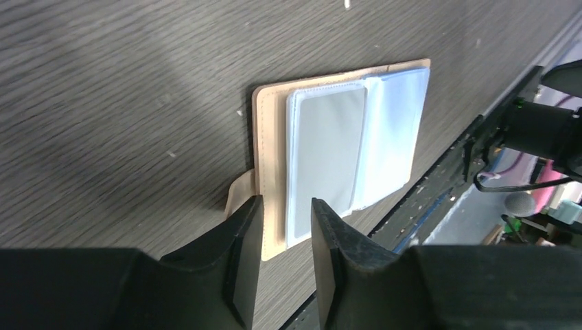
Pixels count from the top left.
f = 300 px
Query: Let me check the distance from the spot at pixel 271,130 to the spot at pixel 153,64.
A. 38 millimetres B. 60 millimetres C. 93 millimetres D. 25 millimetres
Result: B. 60 millimetres
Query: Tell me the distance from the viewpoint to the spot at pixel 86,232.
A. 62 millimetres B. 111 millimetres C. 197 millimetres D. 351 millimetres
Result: B. 111 millimetres
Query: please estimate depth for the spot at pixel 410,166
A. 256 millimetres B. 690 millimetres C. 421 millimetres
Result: A. 256 millimetres
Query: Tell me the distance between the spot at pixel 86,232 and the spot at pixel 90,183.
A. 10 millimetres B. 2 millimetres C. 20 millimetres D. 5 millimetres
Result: C. 20 millimetres
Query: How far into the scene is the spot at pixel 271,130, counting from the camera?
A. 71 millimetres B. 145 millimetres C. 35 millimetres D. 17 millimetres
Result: B. 145 millimetres
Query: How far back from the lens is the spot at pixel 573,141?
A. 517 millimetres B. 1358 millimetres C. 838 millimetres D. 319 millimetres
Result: D. 319 millimetres
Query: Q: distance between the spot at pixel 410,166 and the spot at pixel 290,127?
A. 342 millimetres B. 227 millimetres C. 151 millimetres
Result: C. 151 millimetres
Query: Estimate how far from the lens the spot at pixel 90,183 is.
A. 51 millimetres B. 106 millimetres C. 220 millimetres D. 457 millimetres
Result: B. 106 millimetres
